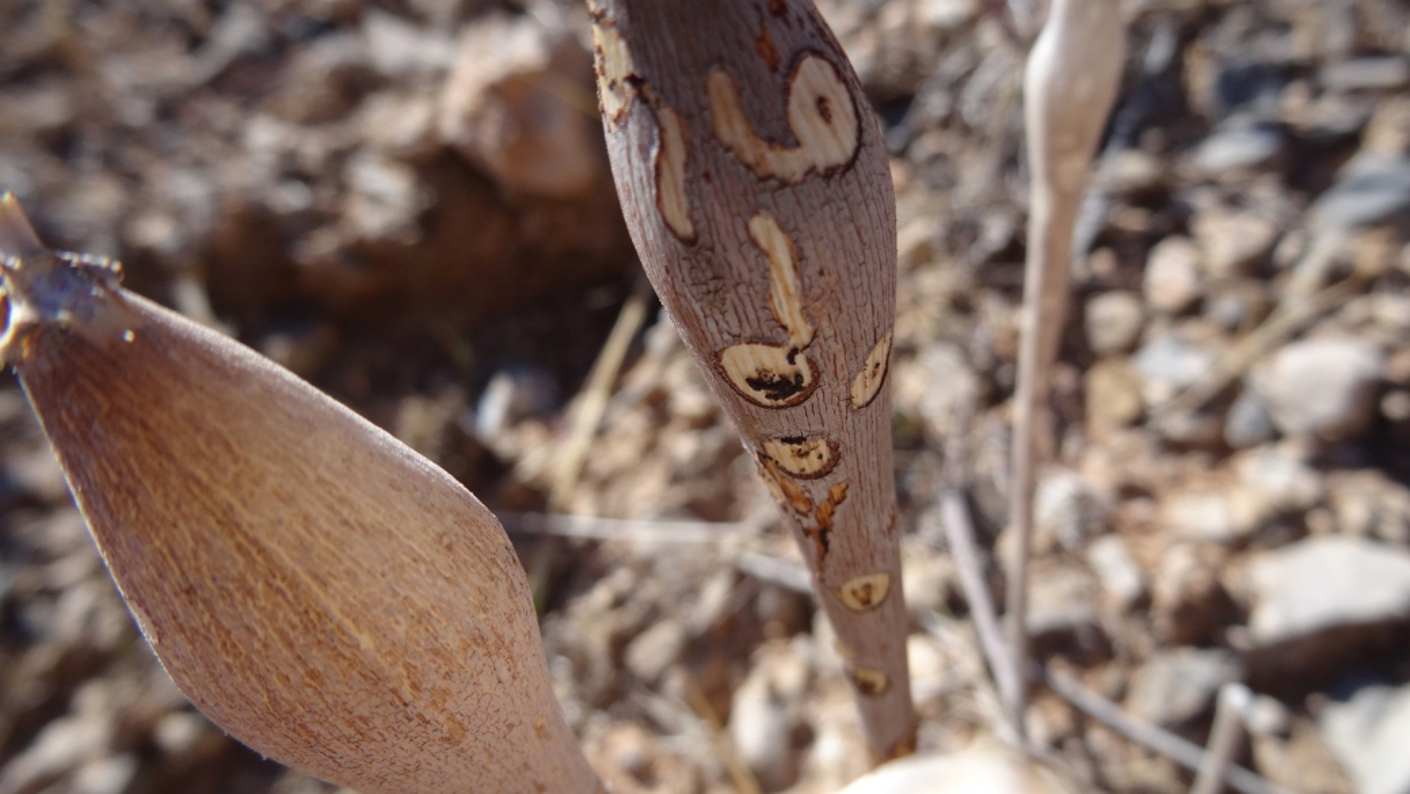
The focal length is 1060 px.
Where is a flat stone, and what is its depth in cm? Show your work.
Pixel: (1180, 684)
Endpoints: (1127, 709), (1237, 659)
Apparent size = sqrt((1237 - 1127)**2 + (709 - 659)**2) = 121 px
True size ~ 1.7 cm
Depth = focal length * true size / apparent size = 1060 * 1.7 / 121 = 14.9 cm
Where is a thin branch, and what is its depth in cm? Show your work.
Pixel: (980, 600)
Endpoints: (947, 488), (1022, 733)
Apparent size = sqrt((1022 - 947)**2 + (733 - 488)**2) = 256 px
True size ~ 3.3 cm
Depth = focal length * true size / apparent size = 1060 * 3.3 / 256 = 13.7 cm
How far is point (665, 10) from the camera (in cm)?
4.9
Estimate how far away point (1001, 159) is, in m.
0.202
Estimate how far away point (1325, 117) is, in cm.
18.9
